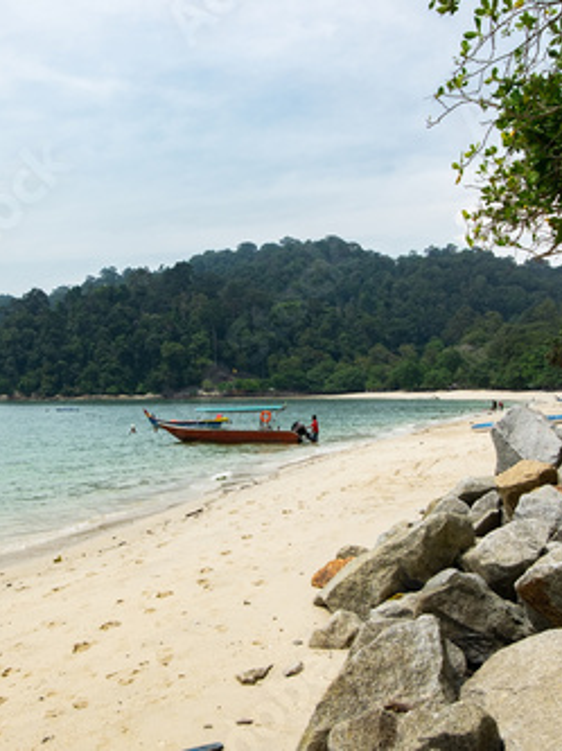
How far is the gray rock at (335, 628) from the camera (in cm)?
454.7
